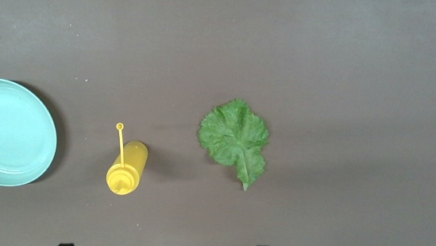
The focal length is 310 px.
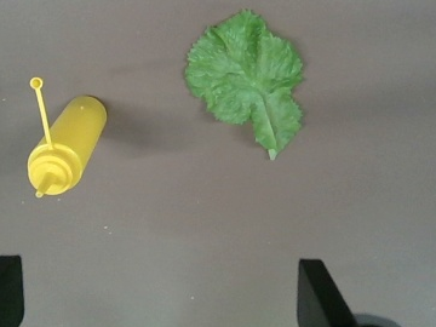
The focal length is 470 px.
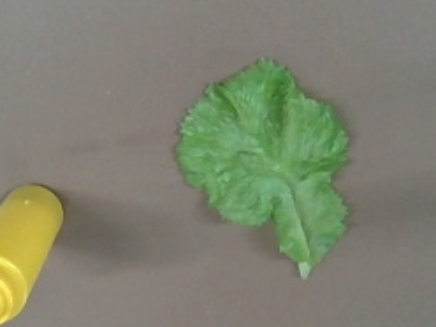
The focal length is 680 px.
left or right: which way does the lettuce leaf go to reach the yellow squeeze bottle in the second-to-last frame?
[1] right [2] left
2
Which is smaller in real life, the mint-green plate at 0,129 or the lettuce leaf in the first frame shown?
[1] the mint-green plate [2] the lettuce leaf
2
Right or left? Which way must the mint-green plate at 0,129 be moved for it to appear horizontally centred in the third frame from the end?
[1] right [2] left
1
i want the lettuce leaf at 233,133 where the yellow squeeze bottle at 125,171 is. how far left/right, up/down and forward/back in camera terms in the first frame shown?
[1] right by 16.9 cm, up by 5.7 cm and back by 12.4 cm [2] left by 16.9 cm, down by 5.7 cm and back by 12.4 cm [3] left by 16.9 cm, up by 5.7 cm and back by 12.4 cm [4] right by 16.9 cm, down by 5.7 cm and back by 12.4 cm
2
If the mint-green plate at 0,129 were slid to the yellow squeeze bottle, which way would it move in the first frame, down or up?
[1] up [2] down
2
